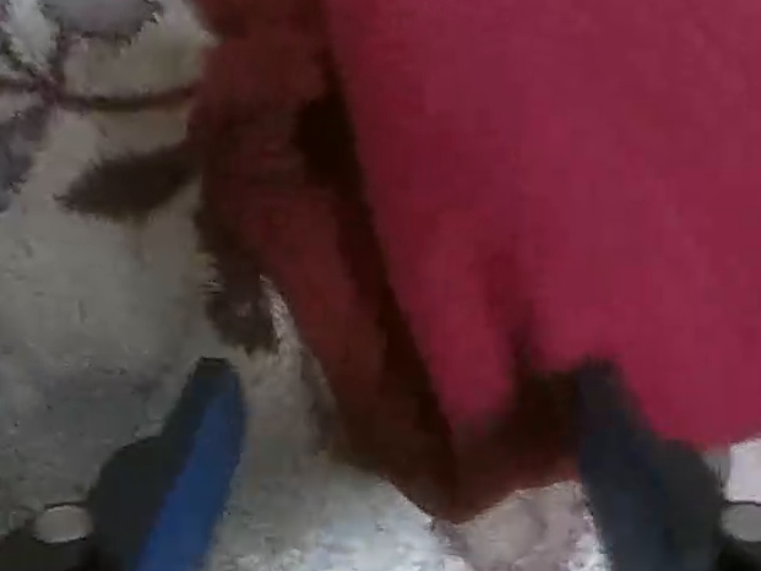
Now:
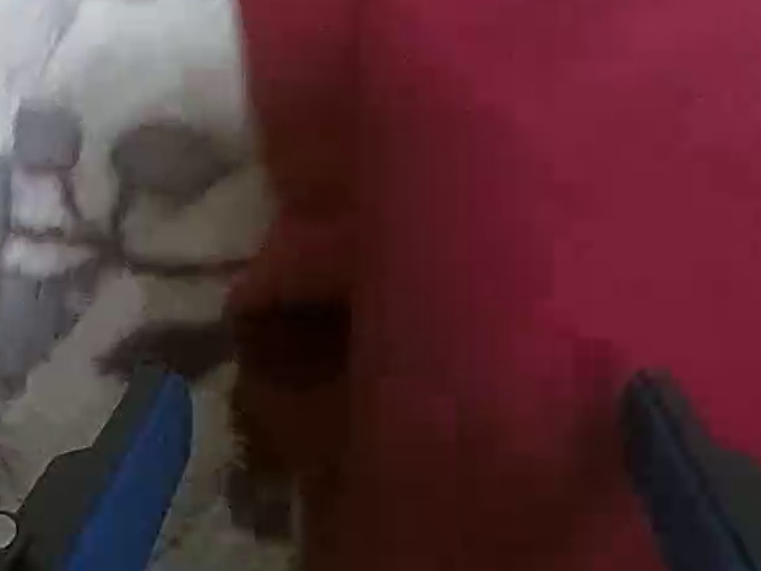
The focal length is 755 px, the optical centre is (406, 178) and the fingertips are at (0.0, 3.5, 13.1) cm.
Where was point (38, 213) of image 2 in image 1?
out of view
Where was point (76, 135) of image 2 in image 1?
out of view
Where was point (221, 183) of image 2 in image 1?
[155, 20]
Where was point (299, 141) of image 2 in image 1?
out of view
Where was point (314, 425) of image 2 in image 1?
[287, 232]
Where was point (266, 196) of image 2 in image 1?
[203, 27]
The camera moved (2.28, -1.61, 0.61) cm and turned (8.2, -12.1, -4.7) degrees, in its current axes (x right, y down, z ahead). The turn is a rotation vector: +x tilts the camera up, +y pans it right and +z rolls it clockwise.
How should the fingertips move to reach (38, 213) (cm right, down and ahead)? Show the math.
In image 1: out of view, so can't triangulate
Depth by eye ≈ 15.1 cm
Right of the camera ≈ -8.0 cm
Down from the camera ≈ 0.8 cm
Offset = (right, down, depth) - fingertips = (-8.0, 0.8, 15.1) - (0.0, 3.5, 13.1) = (-8.0, -2.7, 2.0) cm
Would the fingertips close on that exact spot? no
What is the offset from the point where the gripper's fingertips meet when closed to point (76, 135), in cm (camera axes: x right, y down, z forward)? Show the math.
In image 1: out of view, so can't triangulate
Depth by eye ≈ 16.5 cm
Right of the camera ≈ -7.7 cm
Down from the camera ≈ -1.0 cm
Offset = (right, down, depth) - fingertips = (-7.7, -1.0, 16.5) - (0.0, 3.5, 13.1) = (-7.7, -4.5, 3.4) cm
Would the fingertips close on that exact spot? no
